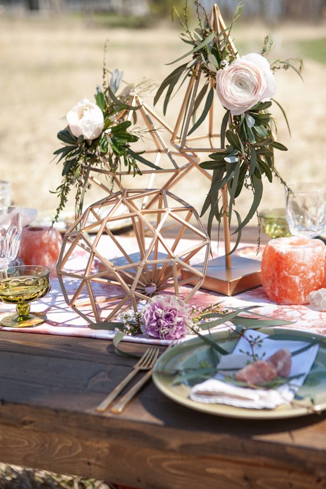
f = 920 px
Am I right that the dark green leaf sprig at pixel (100, 146) is wider than 0.087 m?
yes
Guess how far the dark green leaf sprig at pixel (100, 146) is from the lens. Measure in metres. Leave out the unit.
1.51
